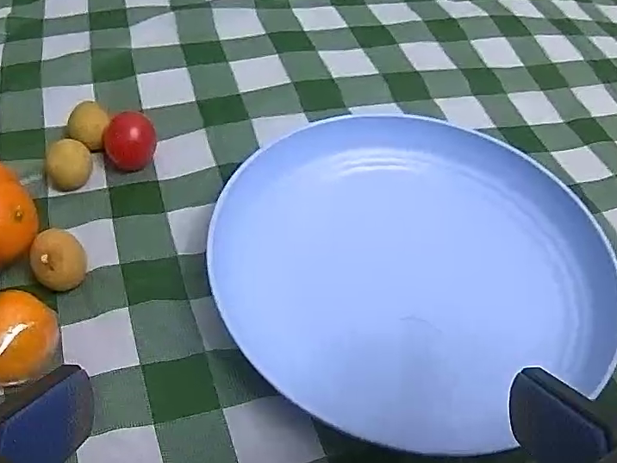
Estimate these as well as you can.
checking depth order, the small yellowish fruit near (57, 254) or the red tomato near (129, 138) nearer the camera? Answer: The small yellowish fruit.
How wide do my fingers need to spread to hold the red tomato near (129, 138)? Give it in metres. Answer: 0.03 m.
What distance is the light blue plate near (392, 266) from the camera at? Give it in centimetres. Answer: 31 cm.
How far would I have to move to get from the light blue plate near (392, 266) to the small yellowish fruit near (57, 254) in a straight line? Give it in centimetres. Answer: 16 cm.
